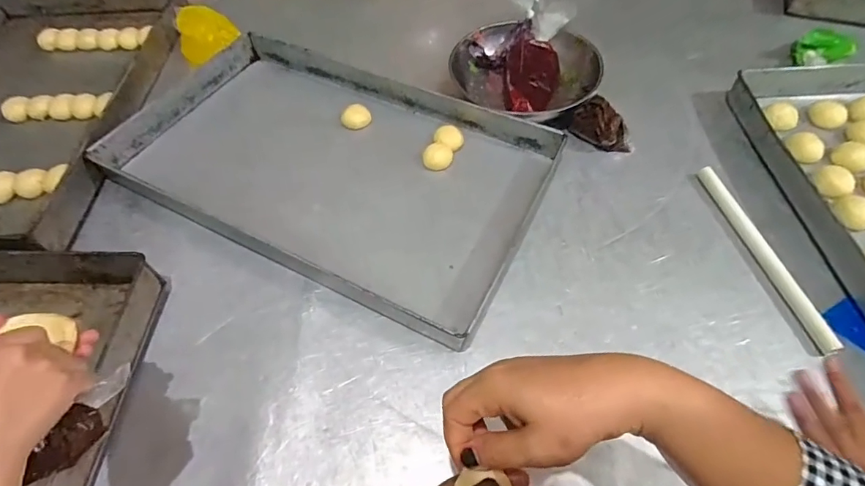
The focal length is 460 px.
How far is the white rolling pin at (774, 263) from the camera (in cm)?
60.2
